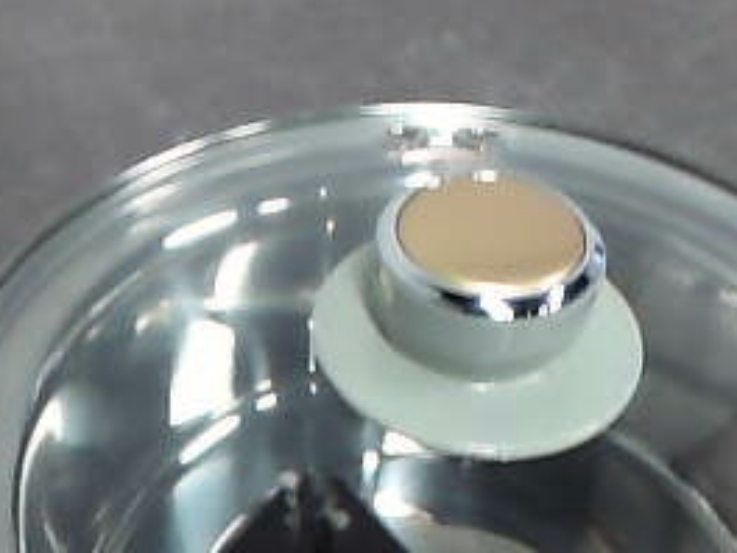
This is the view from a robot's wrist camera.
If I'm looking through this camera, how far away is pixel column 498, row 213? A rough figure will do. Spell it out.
twenty-six centimetres
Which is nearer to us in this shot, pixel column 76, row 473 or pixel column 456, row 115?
pixel column 76, row 473
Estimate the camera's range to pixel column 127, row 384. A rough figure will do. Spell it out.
thirty-three centimetres
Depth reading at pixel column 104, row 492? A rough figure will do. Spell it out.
thirty-one centimetres
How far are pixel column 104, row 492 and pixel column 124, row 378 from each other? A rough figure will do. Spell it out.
four centimetres
